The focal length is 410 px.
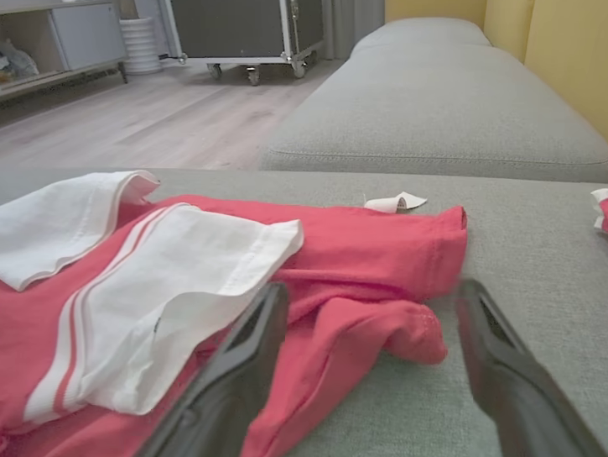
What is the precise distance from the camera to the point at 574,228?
0.288m

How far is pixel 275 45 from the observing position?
2.527 m

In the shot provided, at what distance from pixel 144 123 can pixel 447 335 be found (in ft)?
6.924

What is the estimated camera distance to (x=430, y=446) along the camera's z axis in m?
0.158

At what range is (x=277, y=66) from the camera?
2957mm

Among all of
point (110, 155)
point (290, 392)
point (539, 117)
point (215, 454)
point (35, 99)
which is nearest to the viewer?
point (215, 454)

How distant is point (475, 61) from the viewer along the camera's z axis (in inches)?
40.06

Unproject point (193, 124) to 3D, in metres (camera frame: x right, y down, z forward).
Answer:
(-0.492, -0.466, 2.011)

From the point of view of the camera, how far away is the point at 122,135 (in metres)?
1.935

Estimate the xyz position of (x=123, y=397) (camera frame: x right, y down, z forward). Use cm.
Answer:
(-7.2, 6.8, 17.3)

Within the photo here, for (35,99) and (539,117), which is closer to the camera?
(539,117)

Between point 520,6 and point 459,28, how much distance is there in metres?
0.490

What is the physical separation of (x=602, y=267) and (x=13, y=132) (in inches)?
96.23

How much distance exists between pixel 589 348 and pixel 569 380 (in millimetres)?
27

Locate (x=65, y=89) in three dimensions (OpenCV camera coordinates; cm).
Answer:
(-150.2, -87.8, 292.1)

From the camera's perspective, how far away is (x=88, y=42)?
2.614 meters

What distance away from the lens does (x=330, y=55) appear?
3454 millimetres

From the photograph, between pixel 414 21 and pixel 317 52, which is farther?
pixel 317 52

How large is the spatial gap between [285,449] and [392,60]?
1.070 m

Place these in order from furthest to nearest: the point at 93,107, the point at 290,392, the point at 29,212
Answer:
the point at 93,107 > the point at 29,212 > the point at 290,392

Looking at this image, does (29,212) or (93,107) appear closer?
(29,212)

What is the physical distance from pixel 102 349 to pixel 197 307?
4.8 centimetres

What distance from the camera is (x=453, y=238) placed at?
0.667ft
